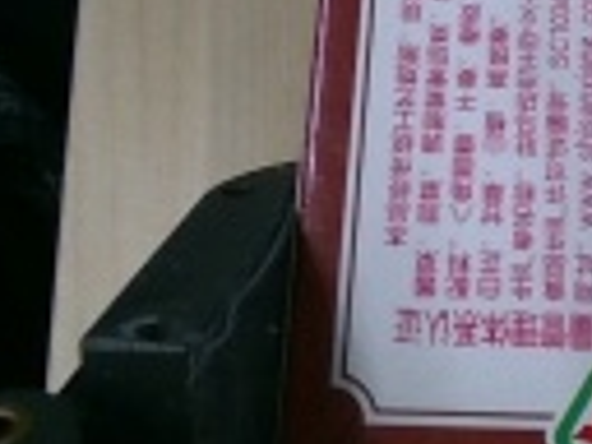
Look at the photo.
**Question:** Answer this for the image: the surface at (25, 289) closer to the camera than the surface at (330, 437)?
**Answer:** no

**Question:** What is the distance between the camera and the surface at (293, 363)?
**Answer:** 3.1 in

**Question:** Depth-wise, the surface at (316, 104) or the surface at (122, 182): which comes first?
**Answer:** the surface at (316, 104)

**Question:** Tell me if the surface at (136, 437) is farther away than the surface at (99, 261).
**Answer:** no

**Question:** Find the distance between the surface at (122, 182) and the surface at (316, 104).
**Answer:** 4.3 in

